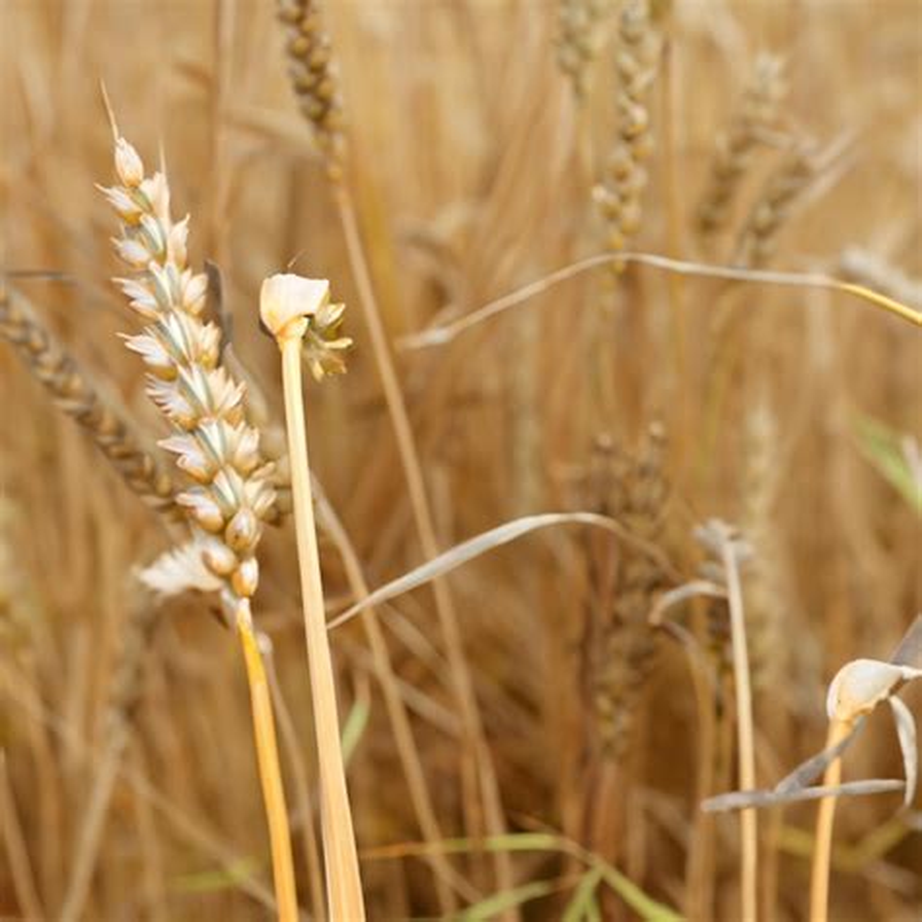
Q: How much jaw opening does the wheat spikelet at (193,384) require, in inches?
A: roughly 0.5 inches
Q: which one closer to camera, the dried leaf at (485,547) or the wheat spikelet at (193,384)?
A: The closer one is the wheat spikelet.
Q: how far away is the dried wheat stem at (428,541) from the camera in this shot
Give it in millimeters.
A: I'd say 522 millimeters.
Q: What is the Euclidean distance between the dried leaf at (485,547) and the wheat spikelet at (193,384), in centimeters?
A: approx 8.1 centimeters
